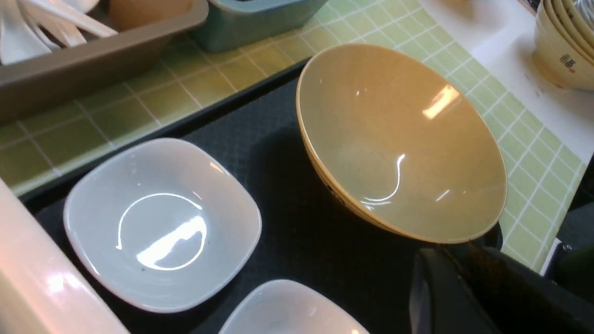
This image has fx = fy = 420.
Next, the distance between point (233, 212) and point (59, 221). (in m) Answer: Estimated: 0.127 m.
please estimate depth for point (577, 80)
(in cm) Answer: The camera is 72.1 cm from point (577, 80).
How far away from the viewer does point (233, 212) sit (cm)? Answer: About 35.0 cm from the camera.
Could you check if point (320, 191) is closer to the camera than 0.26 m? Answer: No
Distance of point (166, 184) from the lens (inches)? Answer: Around 13.8 in.
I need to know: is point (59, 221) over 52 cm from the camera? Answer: No
